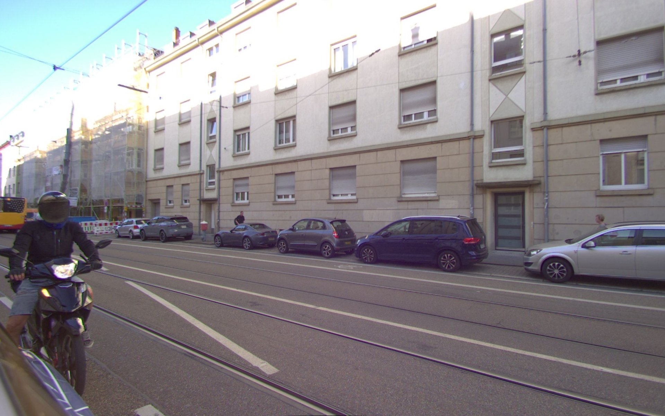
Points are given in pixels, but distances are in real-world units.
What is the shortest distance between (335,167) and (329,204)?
187 centimetres

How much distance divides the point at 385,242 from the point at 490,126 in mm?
6295

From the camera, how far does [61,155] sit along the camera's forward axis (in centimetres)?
4095

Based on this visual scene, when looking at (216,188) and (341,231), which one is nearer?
(341,231)

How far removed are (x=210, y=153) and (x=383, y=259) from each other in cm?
1795

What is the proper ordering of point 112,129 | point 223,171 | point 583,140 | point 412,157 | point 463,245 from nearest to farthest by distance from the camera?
point 463,245, point 583,140, point 412,157, point 223,171, point 112,129

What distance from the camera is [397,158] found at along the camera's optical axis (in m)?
15.8

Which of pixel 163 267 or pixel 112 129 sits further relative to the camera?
pixel 112 129

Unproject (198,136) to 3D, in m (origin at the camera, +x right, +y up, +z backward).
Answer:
(-9.70, 5.19, -26.14)

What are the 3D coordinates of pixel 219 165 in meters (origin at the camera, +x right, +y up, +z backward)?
(-7.58, 2.79, -24.21)

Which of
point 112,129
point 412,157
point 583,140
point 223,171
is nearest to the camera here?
point 583,140

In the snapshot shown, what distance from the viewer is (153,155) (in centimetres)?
3057

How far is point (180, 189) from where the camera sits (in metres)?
27.5

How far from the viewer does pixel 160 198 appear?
29450mm

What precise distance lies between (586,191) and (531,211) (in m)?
1.74

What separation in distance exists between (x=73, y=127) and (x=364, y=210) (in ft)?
125

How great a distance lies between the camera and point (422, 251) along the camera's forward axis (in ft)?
35.1

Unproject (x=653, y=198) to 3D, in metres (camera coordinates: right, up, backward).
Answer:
(9.86, 0.24, -10.46)

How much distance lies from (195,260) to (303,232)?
14.1 feet

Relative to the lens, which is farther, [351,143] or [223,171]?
[223,171]

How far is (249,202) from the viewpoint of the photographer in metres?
22.2

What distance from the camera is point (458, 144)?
14067 mm

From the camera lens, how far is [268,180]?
21.1 meters
